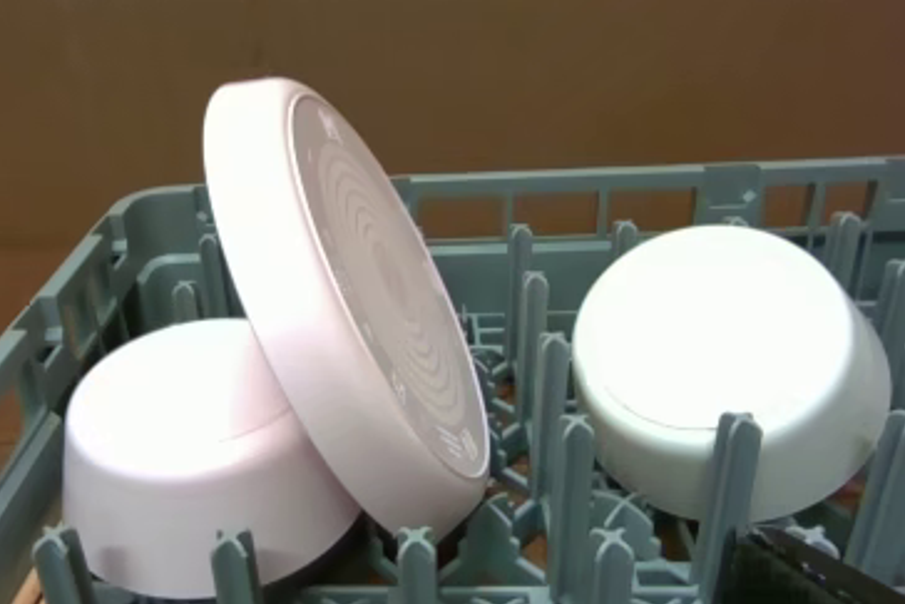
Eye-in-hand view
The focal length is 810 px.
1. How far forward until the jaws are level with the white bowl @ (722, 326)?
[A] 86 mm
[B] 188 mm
[B]
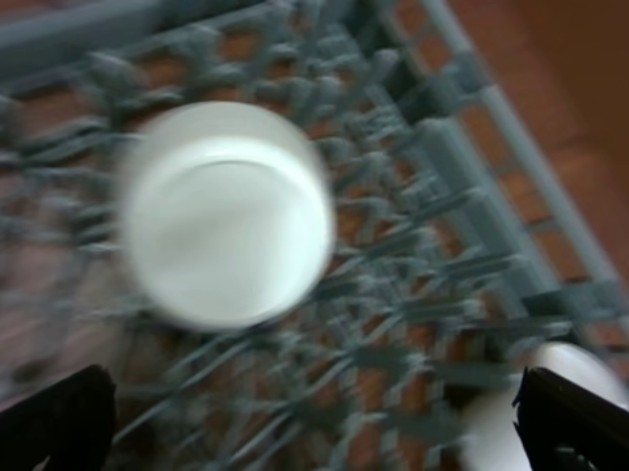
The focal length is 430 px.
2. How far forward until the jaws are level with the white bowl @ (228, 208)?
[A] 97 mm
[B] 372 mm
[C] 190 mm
[A]
